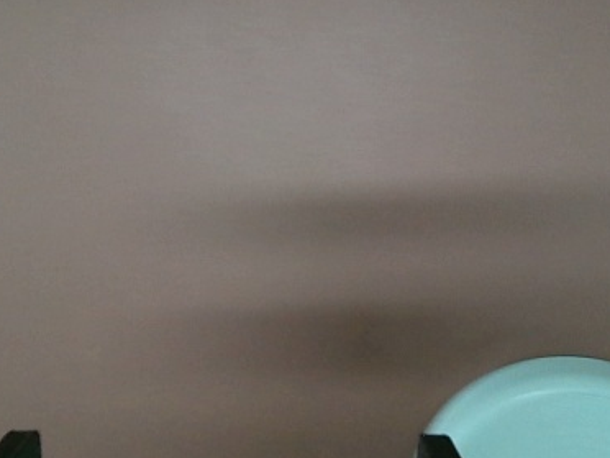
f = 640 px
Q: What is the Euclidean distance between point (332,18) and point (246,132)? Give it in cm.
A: About 8.4 cm apart.
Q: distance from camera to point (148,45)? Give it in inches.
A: The depth is 15.1 in.
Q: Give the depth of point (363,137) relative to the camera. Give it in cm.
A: I'd estimate 38.3 cm.
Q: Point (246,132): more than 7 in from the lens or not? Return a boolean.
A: True
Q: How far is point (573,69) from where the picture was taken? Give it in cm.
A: It's about 37.0 cm away.
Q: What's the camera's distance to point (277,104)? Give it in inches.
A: I'd say 15.1 in.
